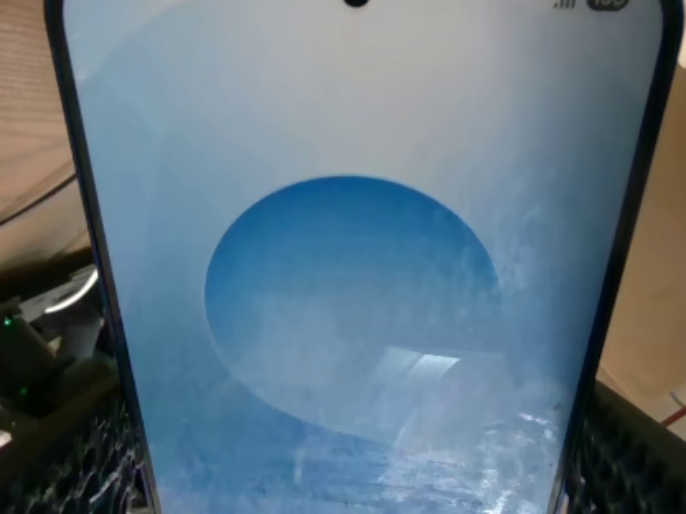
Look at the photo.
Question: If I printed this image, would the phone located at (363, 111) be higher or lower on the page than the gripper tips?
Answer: Higher

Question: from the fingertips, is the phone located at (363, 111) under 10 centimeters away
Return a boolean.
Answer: True

